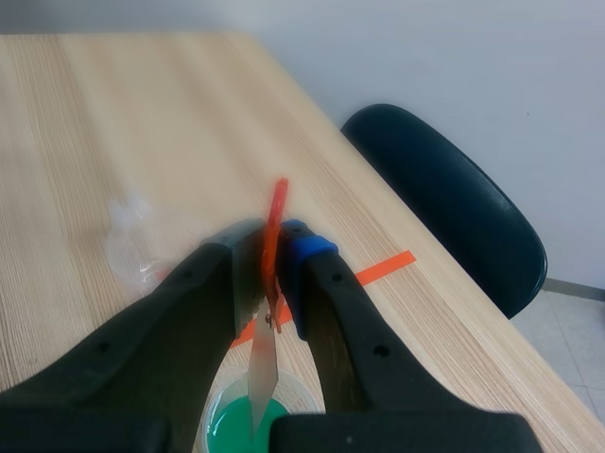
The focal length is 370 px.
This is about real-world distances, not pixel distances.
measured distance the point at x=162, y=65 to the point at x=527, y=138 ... 947 mm.
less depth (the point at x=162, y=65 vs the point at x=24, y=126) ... The point at x=24, y=126.
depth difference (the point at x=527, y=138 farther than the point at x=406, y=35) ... 185 mm.
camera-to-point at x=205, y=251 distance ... 99 mm.
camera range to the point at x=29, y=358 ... 350 mm.
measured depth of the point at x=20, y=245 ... 415 mm.
